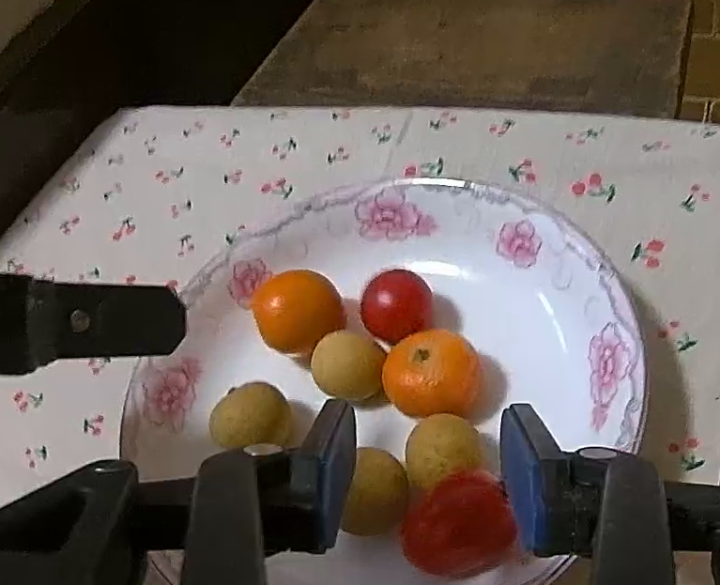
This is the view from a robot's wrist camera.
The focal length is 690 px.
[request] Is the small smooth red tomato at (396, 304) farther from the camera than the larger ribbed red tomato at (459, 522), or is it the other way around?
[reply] The small smooth red tomato.
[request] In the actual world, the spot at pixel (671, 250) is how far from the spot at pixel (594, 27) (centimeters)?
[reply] 18.9 cm.
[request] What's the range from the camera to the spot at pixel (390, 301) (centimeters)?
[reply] 25.4 cm.
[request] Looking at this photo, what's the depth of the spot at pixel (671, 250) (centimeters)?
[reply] 26.1 cm.
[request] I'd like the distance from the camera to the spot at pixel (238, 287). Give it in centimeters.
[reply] 29.1 cm.
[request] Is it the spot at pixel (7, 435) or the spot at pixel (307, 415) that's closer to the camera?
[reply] The spot at pixel (307, 415).
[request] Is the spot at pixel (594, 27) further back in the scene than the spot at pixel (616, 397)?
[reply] Yes.
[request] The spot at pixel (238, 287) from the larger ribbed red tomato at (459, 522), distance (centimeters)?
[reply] 14.2 cm.
